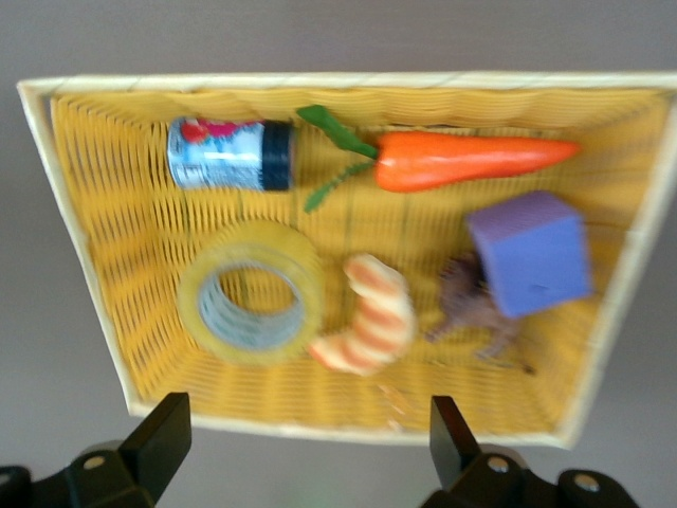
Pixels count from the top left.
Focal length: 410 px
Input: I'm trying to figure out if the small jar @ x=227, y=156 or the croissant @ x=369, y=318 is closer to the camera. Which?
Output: small jar
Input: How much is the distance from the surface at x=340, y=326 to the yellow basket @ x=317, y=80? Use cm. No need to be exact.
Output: 22
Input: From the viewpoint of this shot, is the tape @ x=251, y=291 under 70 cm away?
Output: Yes
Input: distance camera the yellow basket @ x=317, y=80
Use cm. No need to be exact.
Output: 22
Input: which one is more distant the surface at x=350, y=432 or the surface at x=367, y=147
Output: surface at x=350, y=432
